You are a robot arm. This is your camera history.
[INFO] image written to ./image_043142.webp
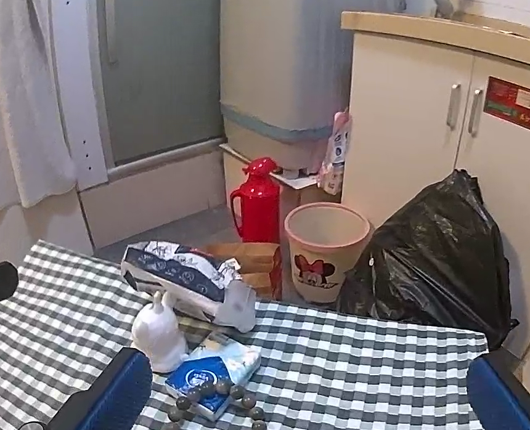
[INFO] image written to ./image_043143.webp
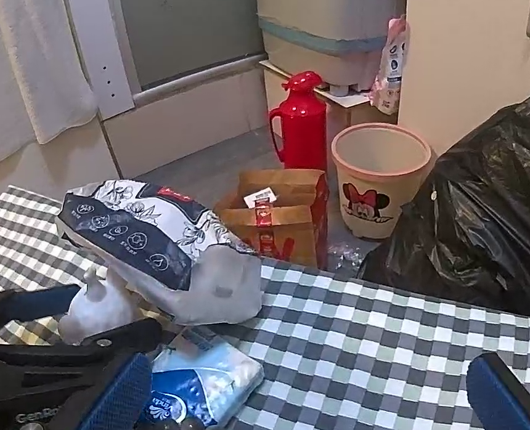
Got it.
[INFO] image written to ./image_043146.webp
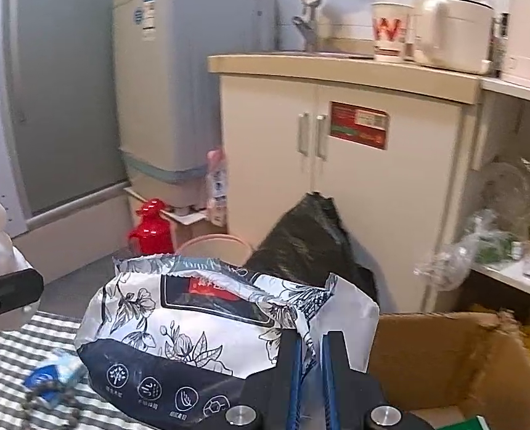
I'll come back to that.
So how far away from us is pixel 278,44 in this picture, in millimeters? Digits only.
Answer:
1298
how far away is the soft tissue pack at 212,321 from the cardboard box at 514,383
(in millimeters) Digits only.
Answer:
291
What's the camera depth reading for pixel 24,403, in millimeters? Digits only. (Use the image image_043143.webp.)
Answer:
105
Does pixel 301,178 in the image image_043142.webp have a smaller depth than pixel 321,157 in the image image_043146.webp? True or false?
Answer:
false
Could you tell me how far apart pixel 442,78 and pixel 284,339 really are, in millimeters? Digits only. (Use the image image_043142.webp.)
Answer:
676
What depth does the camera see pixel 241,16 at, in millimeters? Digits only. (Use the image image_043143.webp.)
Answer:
1169
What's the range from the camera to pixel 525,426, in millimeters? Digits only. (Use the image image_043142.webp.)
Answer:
62
